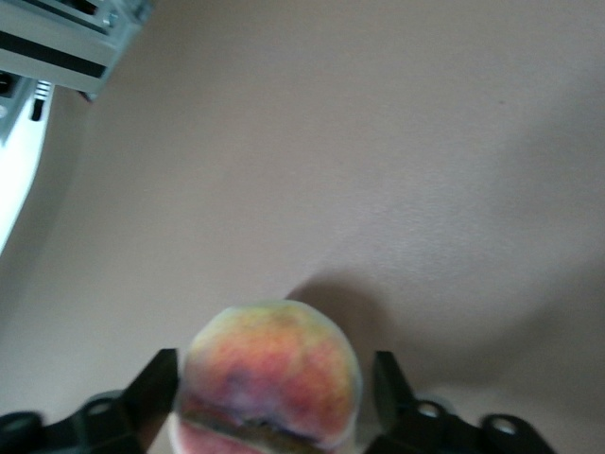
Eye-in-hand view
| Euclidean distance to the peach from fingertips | 49 mm. |
